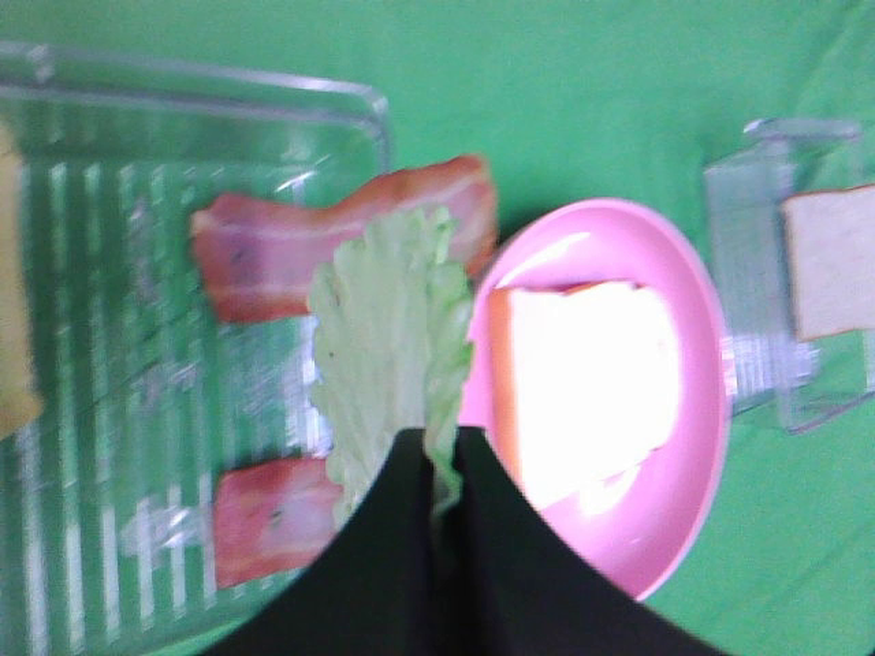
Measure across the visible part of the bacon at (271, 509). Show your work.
Real span ≈ 4.4 cm
Edge pixels: (259, 465), (288, 569)
Span in pixels = sqrt((288 - 259)^2 + (569 - 465)^2) = 108 px
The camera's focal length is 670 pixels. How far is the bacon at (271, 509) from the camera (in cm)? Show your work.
Distance = focal length * real span / span in pixels = 670 * 4.4 / 108 = 27.3 cm
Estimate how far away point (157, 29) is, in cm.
25.8
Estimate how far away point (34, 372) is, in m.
0.227
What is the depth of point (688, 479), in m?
0.403
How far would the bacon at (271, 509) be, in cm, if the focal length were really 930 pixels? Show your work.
Distance = focal length * real span / span in pixels = 930 * 4.4 / 108 = 37.9 cm
